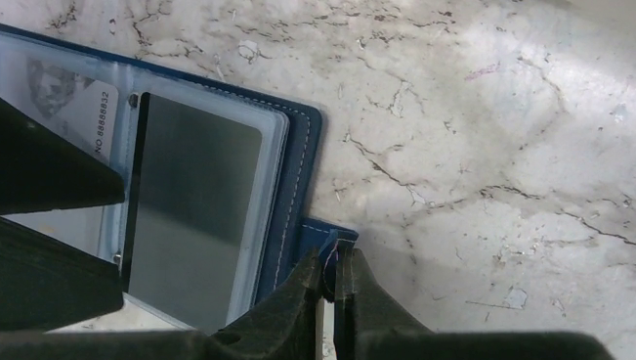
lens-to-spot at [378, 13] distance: 14 centimeters
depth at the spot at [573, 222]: 13 centimeters
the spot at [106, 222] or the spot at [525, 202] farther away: the spot at [106, 222]
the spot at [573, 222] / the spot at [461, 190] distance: 4 centimeters
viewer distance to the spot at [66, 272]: 11 centimeters
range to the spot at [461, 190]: 14 centimeters
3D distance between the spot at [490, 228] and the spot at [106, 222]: 15 centimeters
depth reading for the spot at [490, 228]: 14 centimeters
